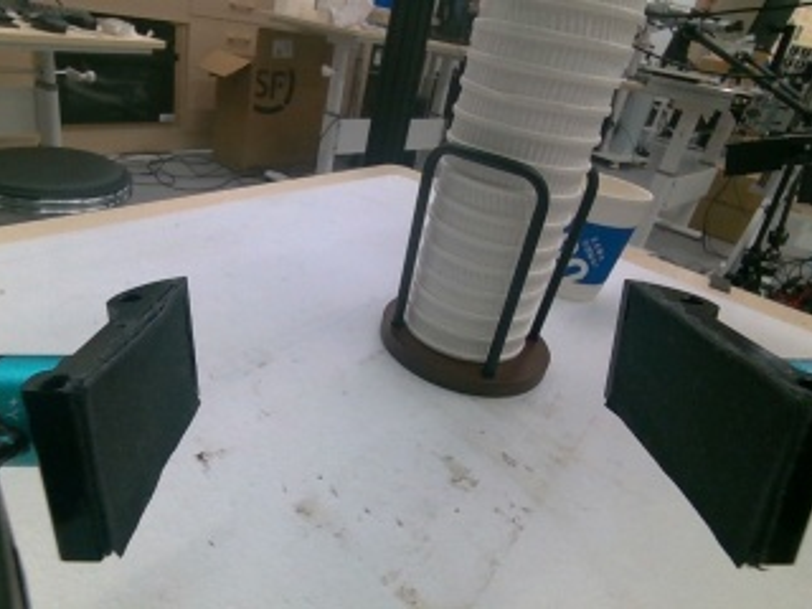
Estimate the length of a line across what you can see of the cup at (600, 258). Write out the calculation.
Physical size: about 10.3 cm
Edge pixels: (585, 300), (629, 184)
Size in the image = sqrt((629 - 585)^2 + (300 - 184)^2) = 124 px
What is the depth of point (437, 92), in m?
2.932
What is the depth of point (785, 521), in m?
0.067
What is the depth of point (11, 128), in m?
1.718
